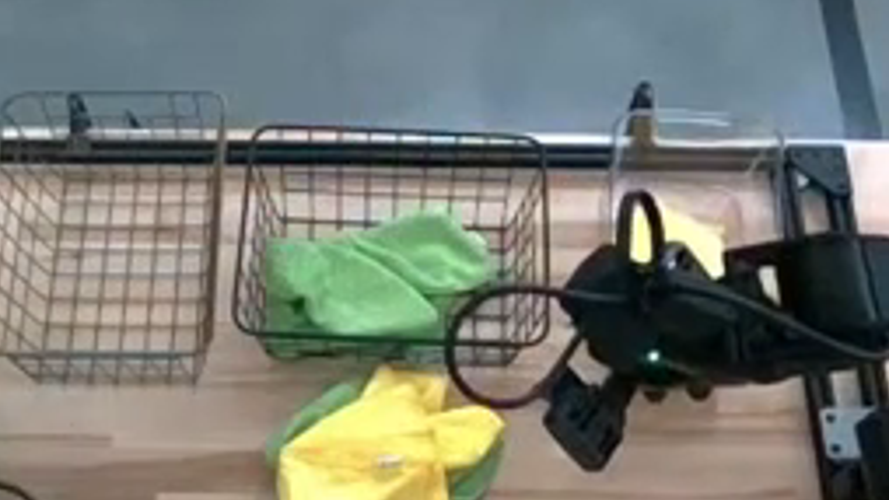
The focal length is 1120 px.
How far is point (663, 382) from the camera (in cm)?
75.5
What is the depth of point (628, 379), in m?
0.777
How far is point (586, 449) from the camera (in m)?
0.753
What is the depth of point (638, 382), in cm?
77.3
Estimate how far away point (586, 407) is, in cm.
75.3
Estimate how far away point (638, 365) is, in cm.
75.9
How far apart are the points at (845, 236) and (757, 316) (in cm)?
6.7
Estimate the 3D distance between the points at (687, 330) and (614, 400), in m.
0.131
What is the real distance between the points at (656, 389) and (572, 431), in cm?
7.7
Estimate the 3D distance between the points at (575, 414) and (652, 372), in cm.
6.0
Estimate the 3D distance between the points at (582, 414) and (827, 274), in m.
0.185
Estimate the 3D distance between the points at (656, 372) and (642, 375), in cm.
1.5
